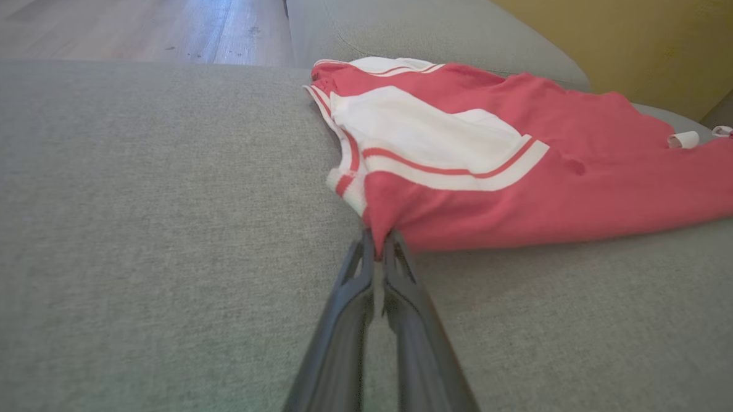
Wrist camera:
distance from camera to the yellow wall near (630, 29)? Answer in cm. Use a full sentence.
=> The z-distance from the camera to the yellow wall near (630, 29) is 55.8 cm.
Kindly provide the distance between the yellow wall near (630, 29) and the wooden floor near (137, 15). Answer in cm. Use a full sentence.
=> Measured point to point, the yellow wall near (630, 29) and the wooden floor near (137, 15) are 159.1 cm apart.
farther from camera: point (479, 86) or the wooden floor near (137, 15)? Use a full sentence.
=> Comparing point (479, 86) with the wooden floor near (137, 15), the object at greater depth is the wooden floor near (137, 15).
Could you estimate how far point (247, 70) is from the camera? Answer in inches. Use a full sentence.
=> The z-distance from the camera to point (247, 70) is 10.2 in.
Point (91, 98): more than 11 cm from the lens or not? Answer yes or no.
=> Yes.
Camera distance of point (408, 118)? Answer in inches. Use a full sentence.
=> Measured from the camera, point (408, 118) is 7.2 in away.
